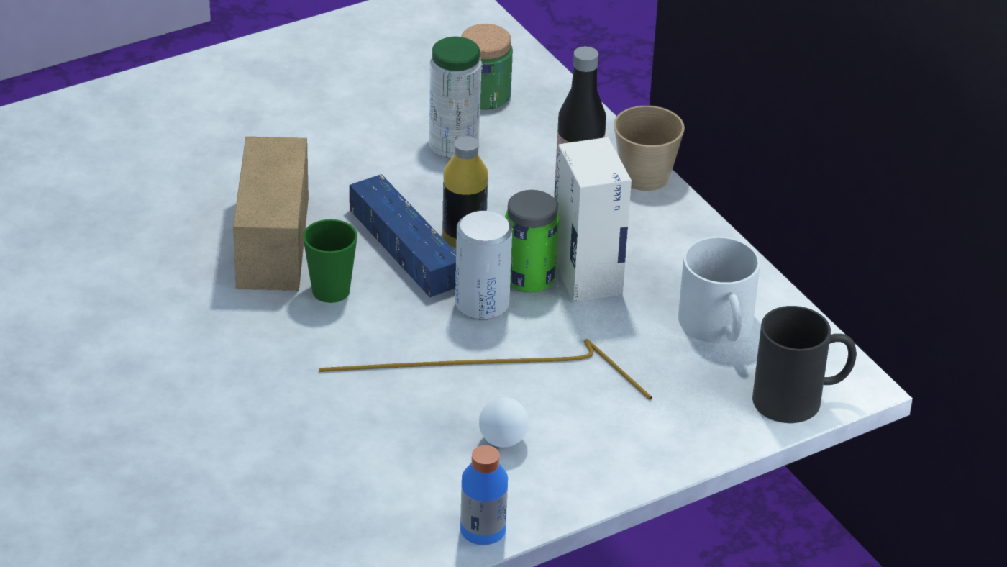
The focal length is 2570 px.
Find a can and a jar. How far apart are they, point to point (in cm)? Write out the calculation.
Can: at (483, 265), depth ≈ 304.8 cm
Jar: at (533, 239), depth ≈ 309.2 cm
Difference across the image ≈ 6.7 cm
Depth difference = 309.2 - 304.8 = 4.4 cm
Distance = √(difference across the image² + depth difference²) = √(6.7² + 4.4²) = 8.0 cm
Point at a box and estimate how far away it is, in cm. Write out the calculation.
Location: (404, 234)
Edge pixels: (387, 250), (422, 217)
Span in pixels = √((422 - 387)² + (250 - 217)²) = 48 px
Physical span ≈ 6.0 cm
Depth = focal length × physical span / span in pixels = 2570 × 6.0 / 48 = 321.2 cm
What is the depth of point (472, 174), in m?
3.149
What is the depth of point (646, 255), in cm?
321.4
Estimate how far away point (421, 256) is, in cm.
313.3
